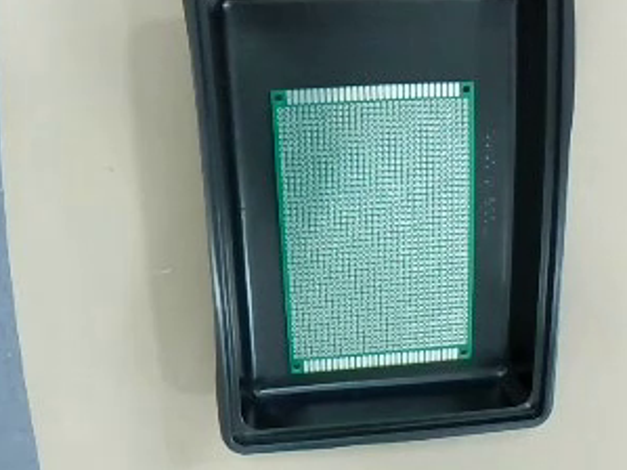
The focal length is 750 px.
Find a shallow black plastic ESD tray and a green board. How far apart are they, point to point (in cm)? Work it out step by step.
Shallow black plastic ESD tray: at (279, 22), depth: about 26.7 cm
Green board: at (372, 158), depth: about 29.0 cm
Difference in the image plane: about 6.0 cm
Depth difference = 29.0 - 26.7 = 2.3 cm
Straight-line distance = sqrt(difference in the image plane^2 + depth difference^2) = sqrt(6.0^2 + 2.3^2) = 6.4 cm
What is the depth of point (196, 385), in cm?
32.5
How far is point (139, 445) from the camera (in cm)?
33.6
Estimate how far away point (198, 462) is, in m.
0.34
